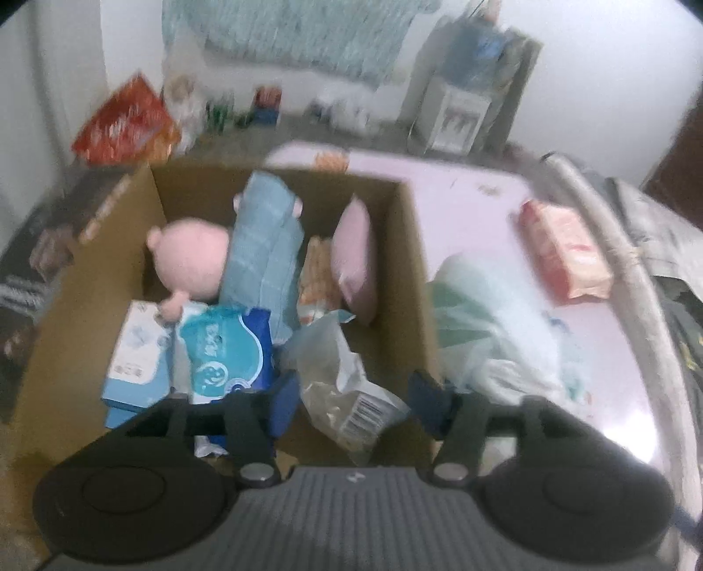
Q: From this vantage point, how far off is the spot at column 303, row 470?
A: The depth is 63 millimeters.
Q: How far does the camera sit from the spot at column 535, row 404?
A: 87 millimeters or so.
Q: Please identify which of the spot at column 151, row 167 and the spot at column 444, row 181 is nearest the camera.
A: Pretty sure it's the spot at column 151, row 167.
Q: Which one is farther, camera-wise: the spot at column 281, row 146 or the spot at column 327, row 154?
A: That's the spot at column 281, row 146.
